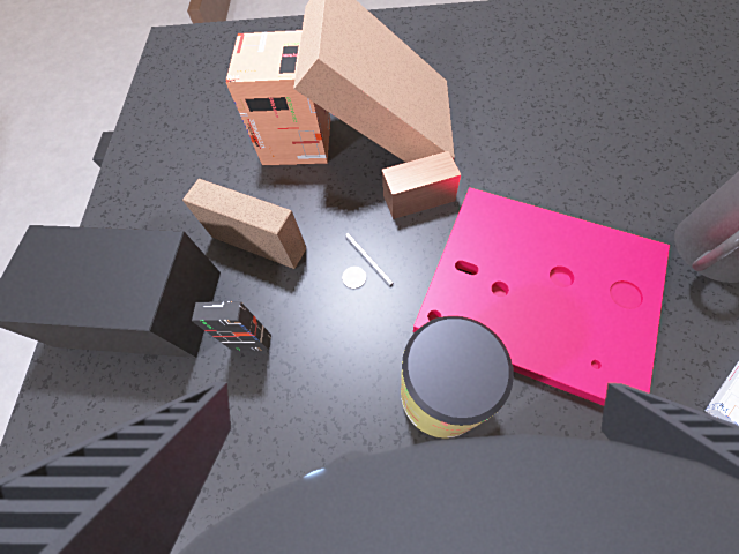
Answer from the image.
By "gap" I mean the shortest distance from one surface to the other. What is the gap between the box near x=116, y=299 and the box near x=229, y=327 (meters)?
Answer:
0.032 m.
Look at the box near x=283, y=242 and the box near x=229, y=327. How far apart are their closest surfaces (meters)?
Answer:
0.075 m.
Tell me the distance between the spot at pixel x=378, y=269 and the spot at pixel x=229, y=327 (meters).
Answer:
0.161 m.
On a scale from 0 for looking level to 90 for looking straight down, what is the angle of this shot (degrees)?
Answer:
64°.
